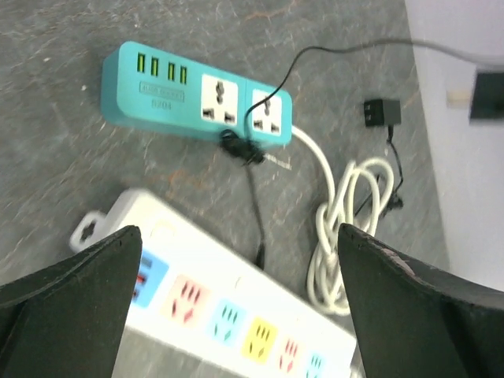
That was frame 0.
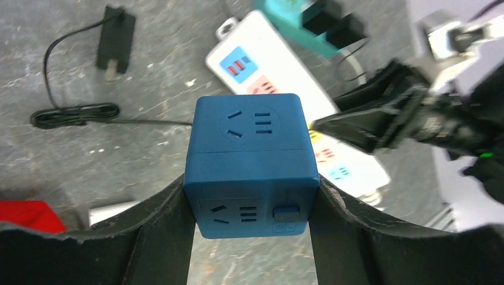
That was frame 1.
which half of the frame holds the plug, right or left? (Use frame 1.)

left

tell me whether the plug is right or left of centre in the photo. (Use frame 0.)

right

